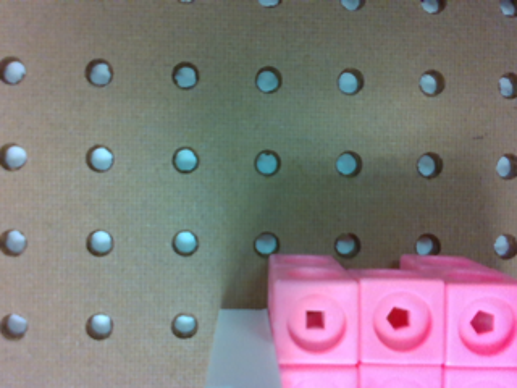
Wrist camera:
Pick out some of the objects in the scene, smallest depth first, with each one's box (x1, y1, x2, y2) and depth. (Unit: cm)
white plastic part: [3, 61, 26, 84], 14.9 cm
white plastic part: [3, 146, 27, 170], 15.0 cm
white plastic part: [5, 230, 27, 255], 15.1 cm
white plastic part: [89, 63, 111, 86], 15.1 cm
white plastic part: [90, 147, 113, 171], 15.2 cm
white plastic part: [5, 314, 27, 338], 15.2 cm
white plastic part: [89, 231, 113, 255], 15.2 cm
white plastic part: [174, 66, 197, 89], 15.3 cm
white plastic part: [174, 149, 199, 173], 15.3 cm
white plastic part: [173, 231, 197, 255], 15.4 cm
white plastic part: [257, 70, 280, 94], 15.4 cm
white plastic part: [255, 152, 280, 176], 15.5 cm
white plastic part: [255, 233, 278, 255], 15.7 cm

